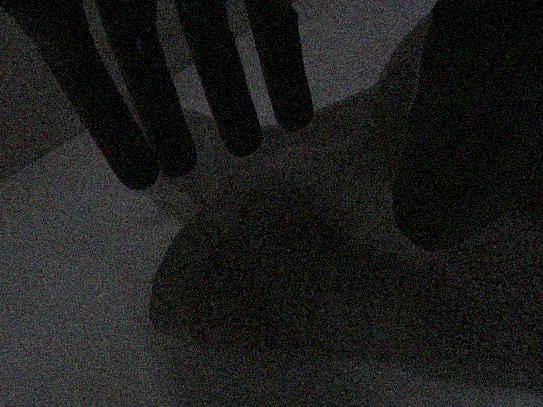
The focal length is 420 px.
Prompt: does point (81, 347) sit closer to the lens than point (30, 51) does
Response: Yes

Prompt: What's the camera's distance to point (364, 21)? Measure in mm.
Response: 549 millimetres

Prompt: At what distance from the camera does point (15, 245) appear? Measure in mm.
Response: 390 millimetres

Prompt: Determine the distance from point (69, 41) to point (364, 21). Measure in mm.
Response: 512 millimetres

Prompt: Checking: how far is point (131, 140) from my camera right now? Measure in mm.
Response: 129 millimetres

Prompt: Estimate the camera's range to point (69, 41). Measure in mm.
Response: 112 millimetres

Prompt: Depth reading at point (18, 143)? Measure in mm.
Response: 581 millimetres

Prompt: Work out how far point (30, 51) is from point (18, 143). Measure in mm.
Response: 130 millimetres

